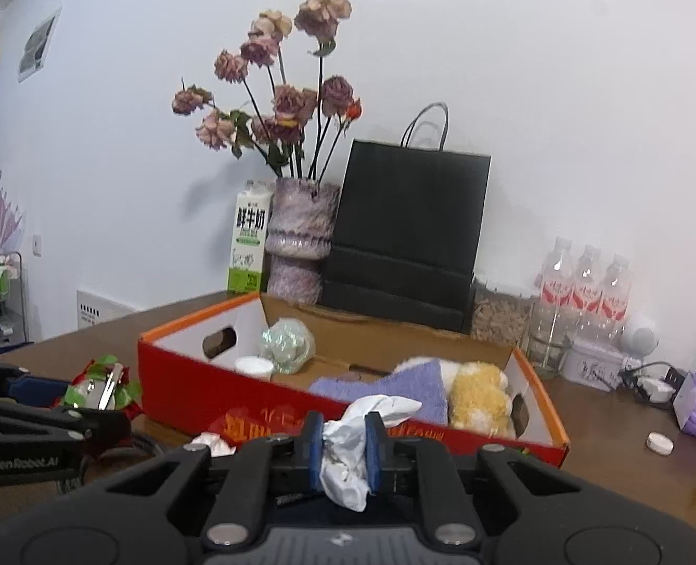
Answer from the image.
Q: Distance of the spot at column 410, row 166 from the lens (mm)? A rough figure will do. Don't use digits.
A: six hundred forty-seven millimetres
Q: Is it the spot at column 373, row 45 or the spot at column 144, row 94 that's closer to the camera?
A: the spot at column 373, row 45
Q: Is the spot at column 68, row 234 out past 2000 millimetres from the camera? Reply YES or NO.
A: NO
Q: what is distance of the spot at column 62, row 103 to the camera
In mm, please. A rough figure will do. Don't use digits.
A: one thousand one hundred fifty millimetres
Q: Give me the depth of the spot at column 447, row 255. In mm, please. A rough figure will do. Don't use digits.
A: six hundred thirty-two millimetres
